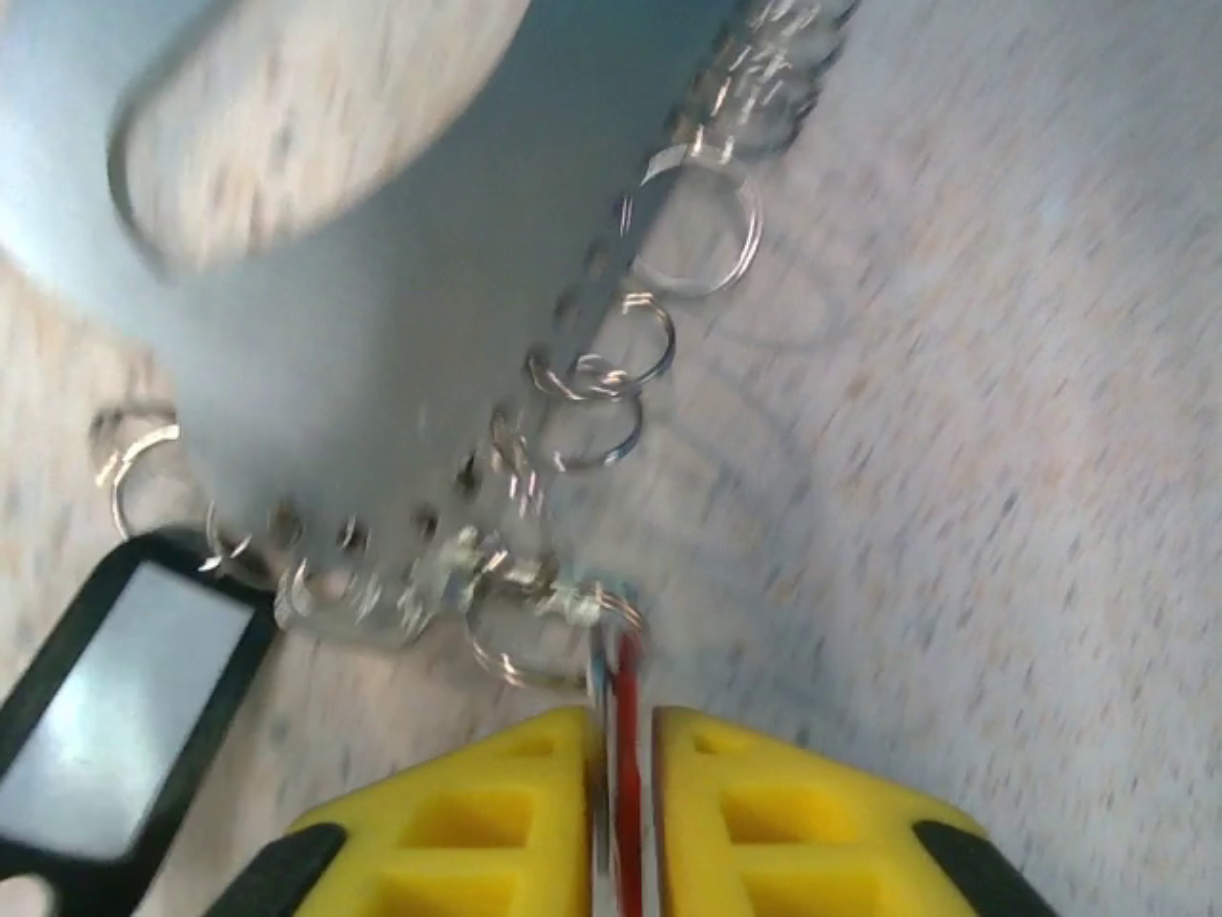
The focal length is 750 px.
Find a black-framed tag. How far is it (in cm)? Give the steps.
Position in the image: (125, 717)
Endpoints: (23, 673), (209, 766)
Span in pixels = sqrt((209 - 23)**2 + (766 - 673)**2) = 208 px
True span ~ 2.3 cm
Distance from the camera = focal length * true span / span in pixels = 750 * 2.3 / 208 = 8.3 cm
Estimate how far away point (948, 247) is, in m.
0.163
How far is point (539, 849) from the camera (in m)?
0.060
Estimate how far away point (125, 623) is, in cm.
9.0
